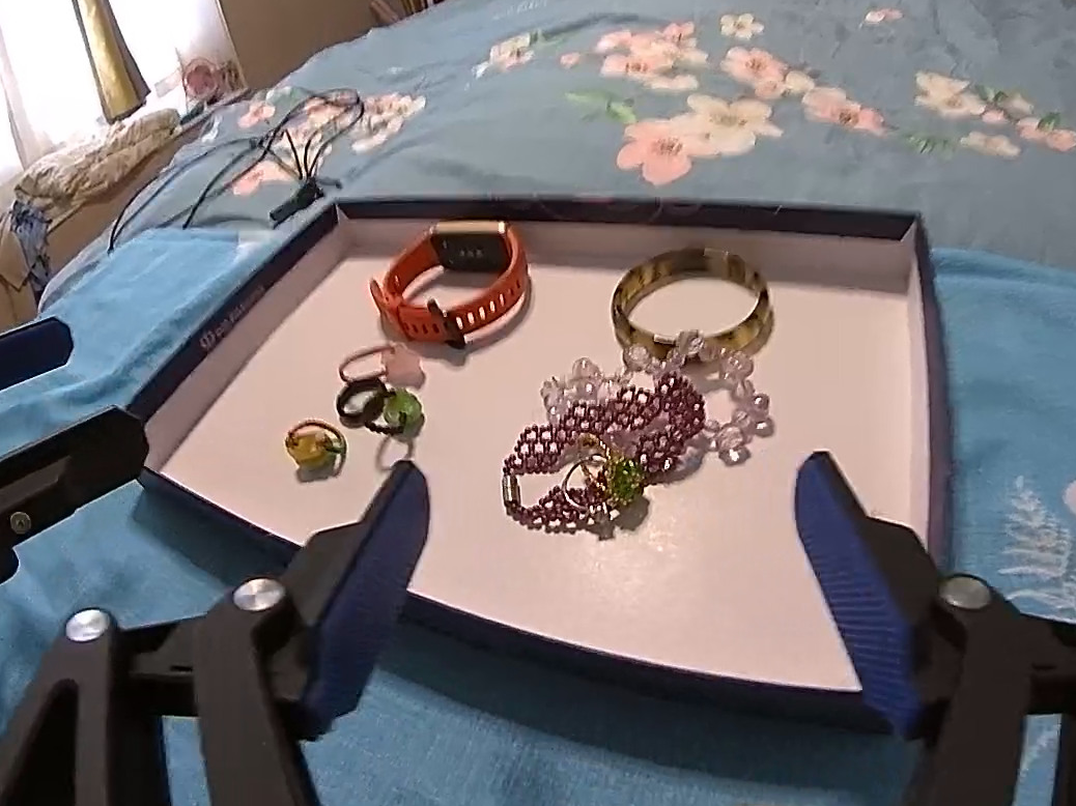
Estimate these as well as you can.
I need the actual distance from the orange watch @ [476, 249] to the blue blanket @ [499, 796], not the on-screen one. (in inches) Roughly 8.8 inches.
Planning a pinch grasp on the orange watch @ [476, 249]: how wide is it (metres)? 0.066 metres or so.
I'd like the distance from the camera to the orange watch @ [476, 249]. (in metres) It's 0.286 metres away.
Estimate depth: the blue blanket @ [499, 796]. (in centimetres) 12.0 centimetres.
